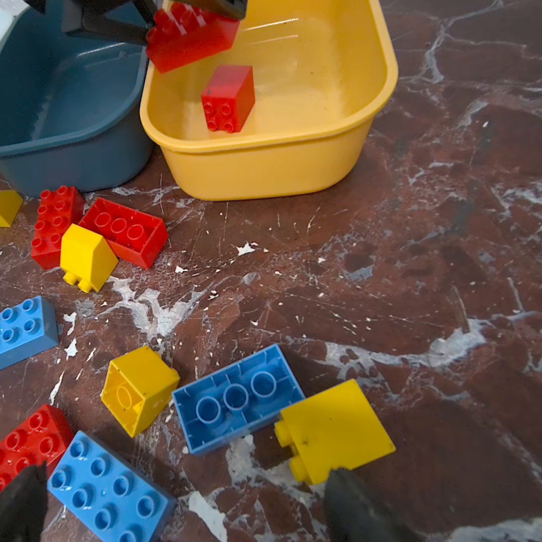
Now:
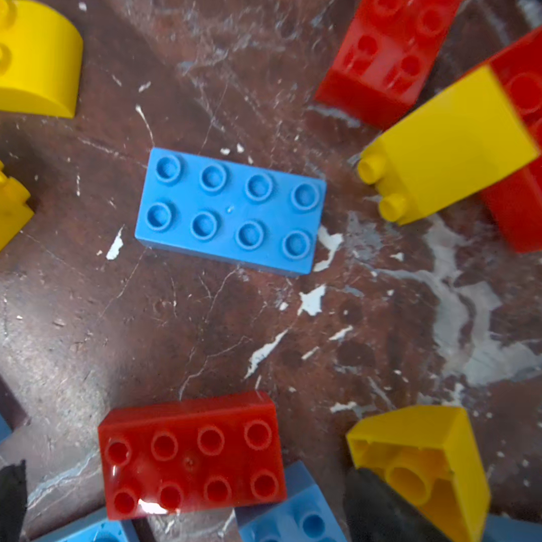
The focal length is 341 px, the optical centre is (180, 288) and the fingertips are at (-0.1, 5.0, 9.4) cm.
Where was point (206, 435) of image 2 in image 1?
[9, 439]
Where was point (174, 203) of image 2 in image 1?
out of view
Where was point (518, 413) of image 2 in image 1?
[194, 333]
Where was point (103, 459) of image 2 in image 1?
out of view
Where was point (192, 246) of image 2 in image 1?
out of view
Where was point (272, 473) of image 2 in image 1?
[49, 436]
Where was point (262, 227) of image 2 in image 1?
[13, 328]
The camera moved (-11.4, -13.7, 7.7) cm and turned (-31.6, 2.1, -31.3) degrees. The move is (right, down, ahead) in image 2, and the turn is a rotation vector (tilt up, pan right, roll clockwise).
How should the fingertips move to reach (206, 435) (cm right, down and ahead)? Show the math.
In image 1: (9, 439)
Lens distortion: small
With the camera's turn undone = (9, 439) rotated by (31.6, -2.1, 31.3) degrees = (-8, 138)
Parallax in y = 138 - 435 = -297 px
Pixels from centre = 138 - 288 = -150 px
Depth = (focal length · move down - pixels from centre · move ahead) / parallax = (341 · (-13.7) - (-150) · 7.7) / (-297) = (-4671.7 - (-1155)) / (-297) = -3516.7 / (-297) = 11.8 cm
Right of the camera ≈ 0.9 cm
Down from the camera ≈ 4.8 cm
From the fingertips = (right, down, depth) - fingertips = (0.9, 4.8, 11.8) - (-0.1, 5.0, 9.4) = (1.0, -0.2, 2.4) cm
Would closing now pinch that exact spot? no
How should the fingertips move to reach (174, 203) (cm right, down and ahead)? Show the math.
In image 1: out of view, so can't triangulate
Depth by eye ≈ 12.2 cm
Right of the camera ≈ -0.2 cm
Down from the camera ≈ -2.8 cm
From the fingertips = (right, down, depth) - fingertips = (-0.2, -2.8, 12.2) - (-0.1, 5.0, 9.4) = (-0.1, -7.8, 2.8) cm
Would closing now pinch that exact spot? no
